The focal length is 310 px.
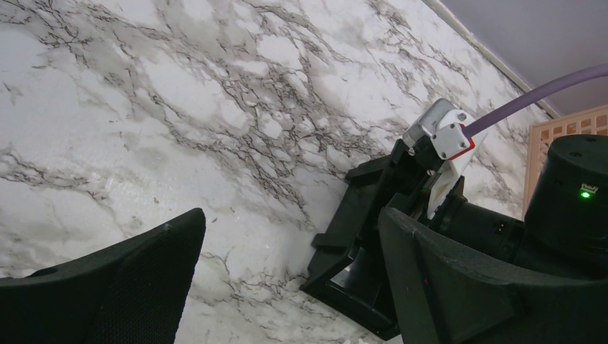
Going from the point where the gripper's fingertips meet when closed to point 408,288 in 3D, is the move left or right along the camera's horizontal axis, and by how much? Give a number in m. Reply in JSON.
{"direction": "right", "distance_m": 0.043}

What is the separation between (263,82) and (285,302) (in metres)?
0.24

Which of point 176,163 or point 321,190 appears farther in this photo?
point 321,190

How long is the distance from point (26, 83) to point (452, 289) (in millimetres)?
332

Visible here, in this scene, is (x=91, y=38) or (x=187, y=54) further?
(x=187, y=54)

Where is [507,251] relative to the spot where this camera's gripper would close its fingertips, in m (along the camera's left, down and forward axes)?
(-0.152, 0.036, 0.074)

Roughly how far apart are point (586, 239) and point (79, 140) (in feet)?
1.22

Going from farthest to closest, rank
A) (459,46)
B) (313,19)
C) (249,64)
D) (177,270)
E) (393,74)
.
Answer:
(459,46) > (393,74) > (313,19) > (249,64) > (177,270)

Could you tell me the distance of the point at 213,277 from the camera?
29.1 cm

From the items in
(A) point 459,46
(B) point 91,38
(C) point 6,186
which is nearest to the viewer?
(C) point 6,186

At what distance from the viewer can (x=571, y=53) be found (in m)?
0.56

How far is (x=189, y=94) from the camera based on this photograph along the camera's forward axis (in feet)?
1.02

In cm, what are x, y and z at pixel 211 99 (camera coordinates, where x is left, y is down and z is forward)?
(9.8, -7.8, 32.0)

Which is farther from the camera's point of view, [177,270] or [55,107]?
[55,107]

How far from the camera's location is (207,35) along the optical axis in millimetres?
329

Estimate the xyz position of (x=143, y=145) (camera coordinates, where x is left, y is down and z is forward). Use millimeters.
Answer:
(150, -28, 283)

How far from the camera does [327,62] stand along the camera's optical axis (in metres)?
0.40

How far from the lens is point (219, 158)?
31.3 cm

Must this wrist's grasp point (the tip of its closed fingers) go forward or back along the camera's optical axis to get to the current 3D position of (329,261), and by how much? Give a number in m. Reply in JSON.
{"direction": "forward", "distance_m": 0.147}

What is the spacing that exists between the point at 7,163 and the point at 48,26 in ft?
0.40

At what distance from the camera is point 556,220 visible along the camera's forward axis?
0.19 metres

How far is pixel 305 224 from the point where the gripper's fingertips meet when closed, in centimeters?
20.0

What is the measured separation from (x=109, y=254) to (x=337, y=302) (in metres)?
0.27

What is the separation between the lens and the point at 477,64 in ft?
1.84

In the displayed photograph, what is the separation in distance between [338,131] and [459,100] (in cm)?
26.3

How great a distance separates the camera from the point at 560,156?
178mm

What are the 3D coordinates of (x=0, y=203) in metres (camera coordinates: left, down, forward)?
(0.230, 0.021, 0.230)
